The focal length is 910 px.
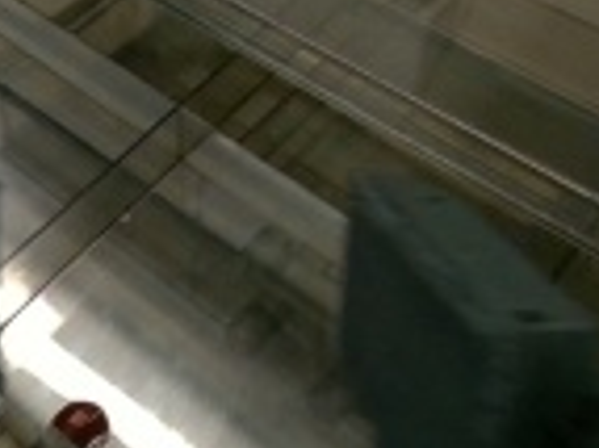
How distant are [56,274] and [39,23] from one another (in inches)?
3.20

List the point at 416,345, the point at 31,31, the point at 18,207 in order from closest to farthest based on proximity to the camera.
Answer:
the point at 416,345
the point at 31,31
the point at 18,207

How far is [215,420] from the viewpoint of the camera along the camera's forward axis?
0.24 metres

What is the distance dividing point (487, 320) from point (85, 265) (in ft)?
0.64

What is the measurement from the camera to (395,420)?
3.71 inches

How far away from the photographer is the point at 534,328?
0.255 feet

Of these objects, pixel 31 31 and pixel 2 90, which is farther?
pixel 2 90

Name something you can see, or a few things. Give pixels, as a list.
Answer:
- drawer box [513,35]

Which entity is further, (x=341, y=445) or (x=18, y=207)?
(x=18, y=207)

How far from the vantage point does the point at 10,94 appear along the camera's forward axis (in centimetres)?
23.9

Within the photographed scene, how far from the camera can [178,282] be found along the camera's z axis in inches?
10.20

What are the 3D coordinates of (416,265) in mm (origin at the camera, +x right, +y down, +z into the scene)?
(10, 4, 88)

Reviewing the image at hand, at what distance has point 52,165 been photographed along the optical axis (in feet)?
0.85

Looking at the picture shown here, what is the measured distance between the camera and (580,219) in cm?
15.3

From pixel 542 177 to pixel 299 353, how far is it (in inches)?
4.35

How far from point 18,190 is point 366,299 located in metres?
0.20

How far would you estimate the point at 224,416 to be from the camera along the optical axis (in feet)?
0.78

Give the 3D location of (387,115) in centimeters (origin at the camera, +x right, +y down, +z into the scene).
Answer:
(1.4, -1.9, 16.0)
